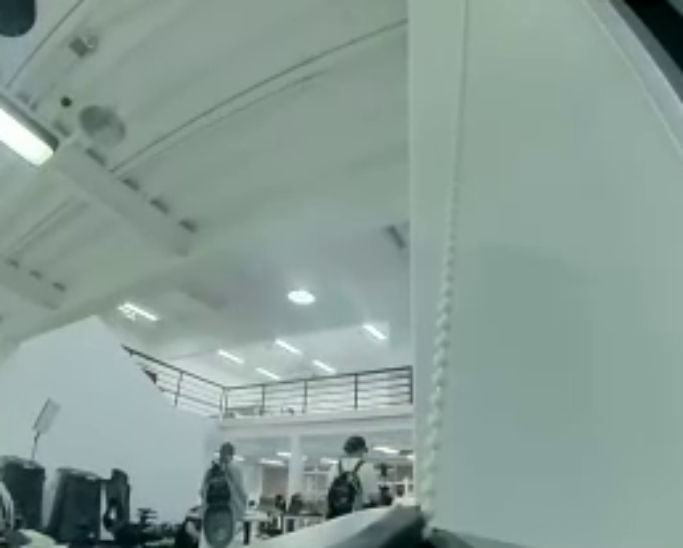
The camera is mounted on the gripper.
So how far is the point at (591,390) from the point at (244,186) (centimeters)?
Roughly 204.0 centimeters in a straight line.
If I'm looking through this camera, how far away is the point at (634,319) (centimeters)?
About 18.7 centimeters from the camera.
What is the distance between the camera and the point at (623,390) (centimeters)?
Around 17.5 centimeters.
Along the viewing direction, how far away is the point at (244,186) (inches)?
The camera is 81.1 inches from the point at (244,186).
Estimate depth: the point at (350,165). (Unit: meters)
Around 1.866 meters.
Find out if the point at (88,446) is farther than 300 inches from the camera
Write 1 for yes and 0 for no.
0
